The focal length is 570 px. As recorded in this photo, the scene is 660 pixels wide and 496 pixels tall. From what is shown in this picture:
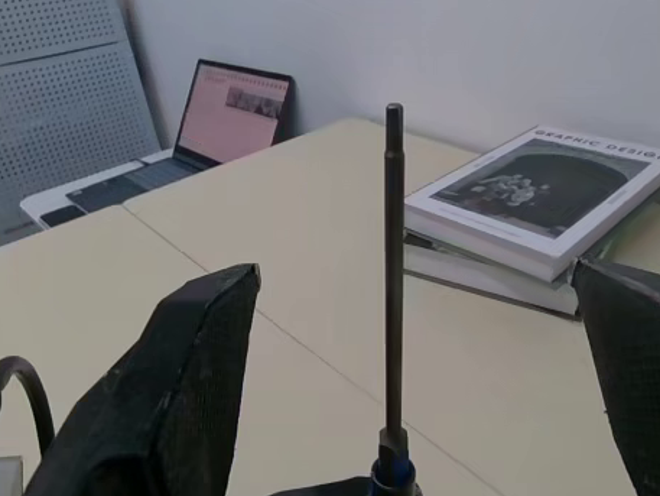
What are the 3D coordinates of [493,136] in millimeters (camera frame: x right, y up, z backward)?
(205, 139, -698)

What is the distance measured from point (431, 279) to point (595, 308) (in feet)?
1.348

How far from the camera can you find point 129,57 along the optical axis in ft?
4.823

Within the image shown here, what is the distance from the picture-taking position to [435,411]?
0.373m

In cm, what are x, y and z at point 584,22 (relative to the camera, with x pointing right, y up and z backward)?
(25.5, 22.6, -54.6)

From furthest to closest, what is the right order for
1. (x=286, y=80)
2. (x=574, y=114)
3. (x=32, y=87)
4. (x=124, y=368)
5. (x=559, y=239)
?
(x=32, y=87) > (x=286, y=80) > (x=574, y=114) > (x=559, y=239) > (x=124, y=368)

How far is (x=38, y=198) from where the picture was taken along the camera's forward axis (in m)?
1.153

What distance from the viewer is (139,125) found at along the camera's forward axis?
1549 mm

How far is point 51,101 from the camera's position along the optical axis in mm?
1409

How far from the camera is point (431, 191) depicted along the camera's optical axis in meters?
0.515

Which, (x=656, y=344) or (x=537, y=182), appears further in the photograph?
(x=537, y=182)

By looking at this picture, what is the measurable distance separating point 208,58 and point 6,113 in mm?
546

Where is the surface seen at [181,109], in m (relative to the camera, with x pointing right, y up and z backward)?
(-0.368, 0.346, -1.420)

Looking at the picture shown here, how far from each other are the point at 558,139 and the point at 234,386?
1.872 feet

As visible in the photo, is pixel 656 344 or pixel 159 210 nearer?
pixel 656 344

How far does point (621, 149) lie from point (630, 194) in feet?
0.321

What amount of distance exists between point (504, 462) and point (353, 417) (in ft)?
0.329

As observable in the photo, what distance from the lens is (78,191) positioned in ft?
3.797

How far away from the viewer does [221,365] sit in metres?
0.082

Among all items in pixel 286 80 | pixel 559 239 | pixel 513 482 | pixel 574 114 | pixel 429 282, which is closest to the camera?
pixel 513 482

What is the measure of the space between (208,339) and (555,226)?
406 mm

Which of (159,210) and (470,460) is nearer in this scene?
(470,460)

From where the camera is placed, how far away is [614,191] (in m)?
0.471
